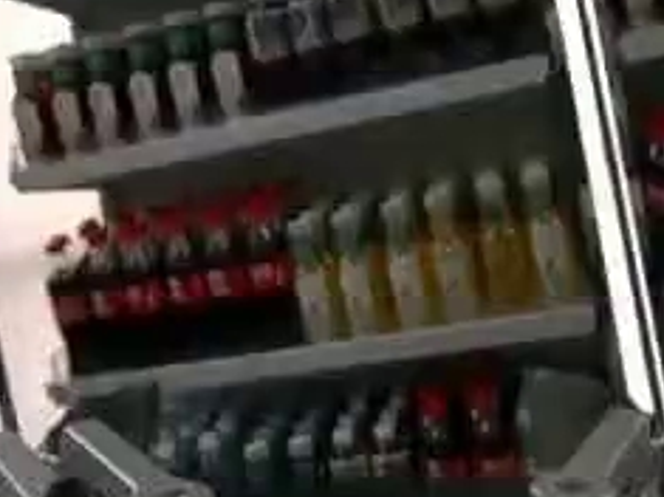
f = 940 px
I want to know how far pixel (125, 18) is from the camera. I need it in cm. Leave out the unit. 179.1
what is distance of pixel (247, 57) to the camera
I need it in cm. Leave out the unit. 146.3
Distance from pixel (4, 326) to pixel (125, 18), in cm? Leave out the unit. 90.8
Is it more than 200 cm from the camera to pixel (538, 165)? No.
